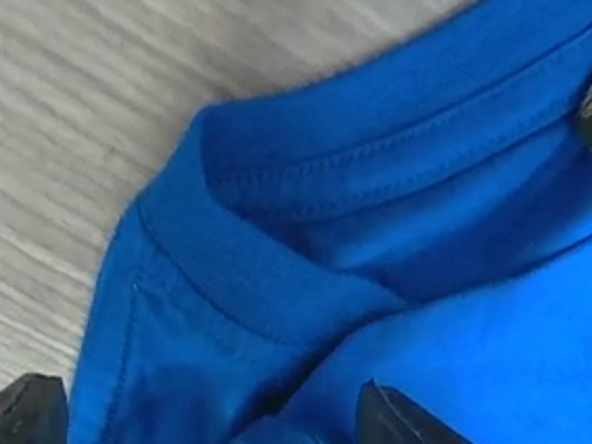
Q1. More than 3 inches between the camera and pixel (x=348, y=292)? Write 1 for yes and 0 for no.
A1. 1

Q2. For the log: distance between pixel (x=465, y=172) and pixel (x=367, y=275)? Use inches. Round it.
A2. 1 inch

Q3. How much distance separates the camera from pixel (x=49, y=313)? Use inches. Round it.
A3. 6 inches

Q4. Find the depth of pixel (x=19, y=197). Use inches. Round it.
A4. 6 inches

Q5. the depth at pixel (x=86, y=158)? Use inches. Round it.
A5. 6 inches

